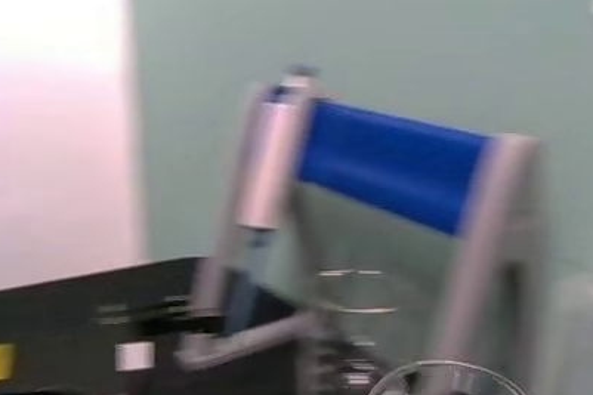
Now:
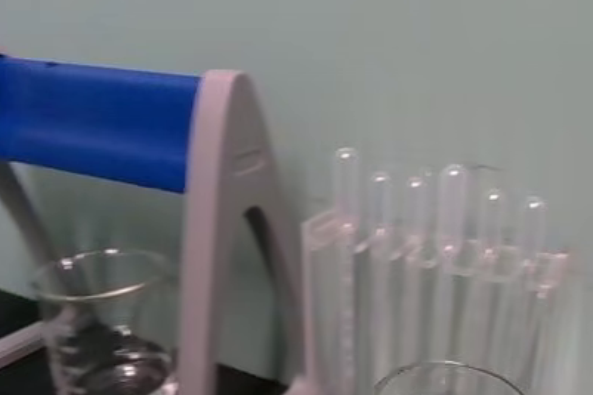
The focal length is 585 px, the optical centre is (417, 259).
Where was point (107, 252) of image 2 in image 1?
[366, 272]
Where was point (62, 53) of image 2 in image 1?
[364, 99]
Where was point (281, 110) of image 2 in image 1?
[549, 171]
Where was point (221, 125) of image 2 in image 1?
[505, 182]
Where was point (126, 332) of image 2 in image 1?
[372, 346]
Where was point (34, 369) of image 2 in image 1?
[286, 358]
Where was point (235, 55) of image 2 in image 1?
[515, 117]
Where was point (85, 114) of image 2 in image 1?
[385, 156]
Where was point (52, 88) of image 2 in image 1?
[363, 130]
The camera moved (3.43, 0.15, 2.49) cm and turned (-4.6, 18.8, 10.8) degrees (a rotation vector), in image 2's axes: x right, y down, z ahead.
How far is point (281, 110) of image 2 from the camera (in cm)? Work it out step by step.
Same point in image 1: (549, 171)
Lens distortion: small
Without the rotation = (549, 171) rotated by (4.6, -18.8, -10.8) degrees = (333, 119)
Parallax in x = 333 - 281 = 52 px
Pixels from centre = 333 - 417 = -84 px
Depth = (focal length * move right - pixels from centre * move ahead) / parallax = (585 * 3.43 - (-84) * 2.49) / 52 = (2006.55 - (-209.16)) / 52 = 2215.71 / 52 = 42.6 cm
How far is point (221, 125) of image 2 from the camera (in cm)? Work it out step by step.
Same point in image 1: (505, 182)
Lens distortion: small
Without the rotation = (505, 182) rotated by (4.6, -18.8, -10.8) degrees = (291, 135)
Parallax in x = 291 - 221 = 70 px
Pixels from centre = 291 - 417 = -126 px
Depth = (focal length * move right - pixels from centre * move ahead) / parallax = (585 * 3.43 - (-126) * 2.49) / 70 = (2006.55 - (-313.74)) / 70 = 2320.29 / 70 = 33.1 cm
